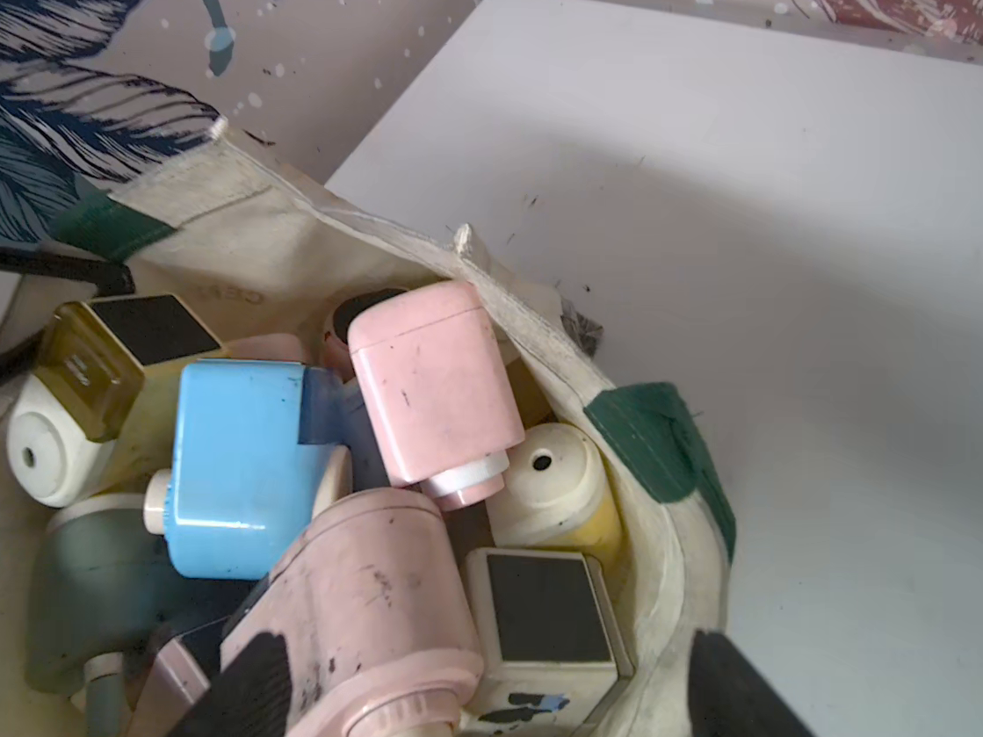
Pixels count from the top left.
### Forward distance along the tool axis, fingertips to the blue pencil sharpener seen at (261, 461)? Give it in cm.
12 cm or so.

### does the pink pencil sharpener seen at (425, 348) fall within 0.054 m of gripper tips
nope

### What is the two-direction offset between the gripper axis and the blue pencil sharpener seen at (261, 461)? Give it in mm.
The gripper should go 90 mm to the left and 60 mm down.

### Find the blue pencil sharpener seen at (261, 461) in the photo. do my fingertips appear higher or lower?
In the photo, the fingertips appear lower than the blue pencil sharpener seen at (261, 461).

